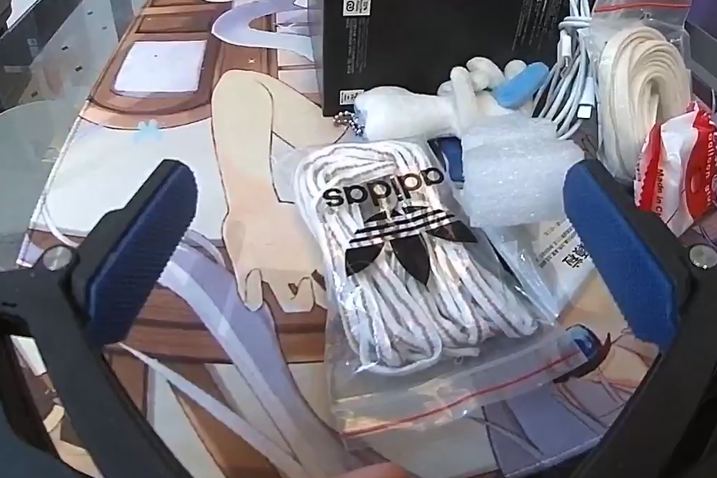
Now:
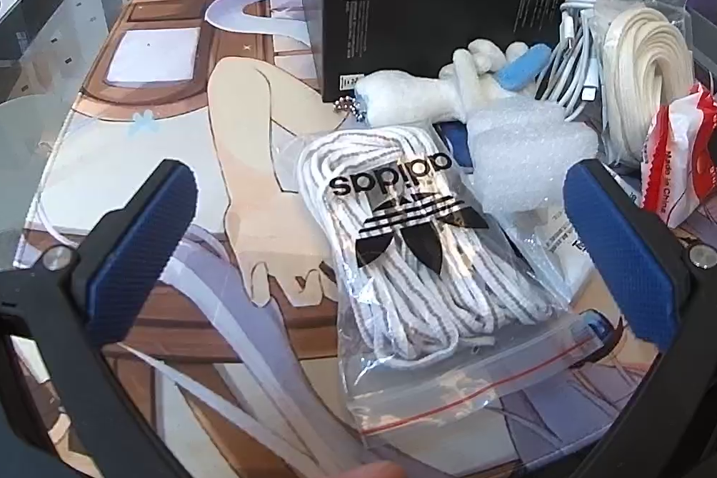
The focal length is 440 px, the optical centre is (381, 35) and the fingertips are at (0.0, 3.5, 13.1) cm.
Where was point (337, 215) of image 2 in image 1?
[329, 225]
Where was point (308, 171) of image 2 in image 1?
[304, 182]
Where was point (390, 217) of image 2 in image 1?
[382, 228]
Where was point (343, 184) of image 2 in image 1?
[337, 196]
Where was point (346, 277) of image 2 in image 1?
[335, 285]
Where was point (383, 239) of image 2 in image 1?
[373, 250]
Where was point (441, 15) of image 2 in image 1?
[441, 32]
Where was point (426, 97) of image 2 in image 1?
[424, 113]
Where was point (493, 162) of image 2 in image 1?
[481, 177]
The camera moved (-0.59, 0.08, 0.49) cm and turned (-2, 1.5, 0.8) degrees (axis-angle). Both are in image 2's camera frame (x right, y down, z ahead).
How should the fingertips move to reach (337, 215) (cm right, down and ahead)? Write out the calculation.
Match in image 1: (329, 225)
Lens distortion: small
With the camera's turn undone = (329, 225) rotated by (2, -1.5, -0.8) degrees = (321, 208)
Parallax in x = 321 - 337 = -16 px
Pixels from centre = 321 - 381 = -60 px
Depth = (focal length · move right - pixels from centre · move ahead) / parallax = (440 · (-0.59) - (-60) · 0.49) / (-16) = (-259.6 - (-29.4)) / (-16) = -230.2 / (-16) = 14.4 cm
Right of the camera ≈ -1.6 cm
Down from the camera ≈ 6.3 cm
Offset = (right, down, depth) - fingertips = (-1.6, 6.3, 14.4) - (0.0, 3.5, 13.1) = (-1.6, 2.8, 1.3) cm
Between the fingers? no
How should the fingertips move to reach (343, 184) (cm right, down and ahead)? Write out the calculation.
Match in image 1: (337, 196)
Lens distortion: small
With the camera's turn undone = (337, 196) rotated by (2, -1.5, -0.8) degrees = (328, 180)
Parallax in x = 328 - 343 = -15 px
Pixels from centre = 328 - 381 = -53 px
Depth = (focal length · move right - pixels from centre · move ahead) / parallax = (440 · (-0.59) - (-53) · 0.49) / (-15) = (-259.6 - (-25.97)) / (-15) = -233.63 / (-15) = 15.6 cm
Right of the camera ≈ -1.4 cm
Down from the camera ≈ 5.5 cm
Offset = (right, down, depth) - fingertips = (-1.4, 5.5, 15.6) - (0.0, 3.5, 13.1) = (-1.4, 2.0, 2.5) cm
Between the fingers? no
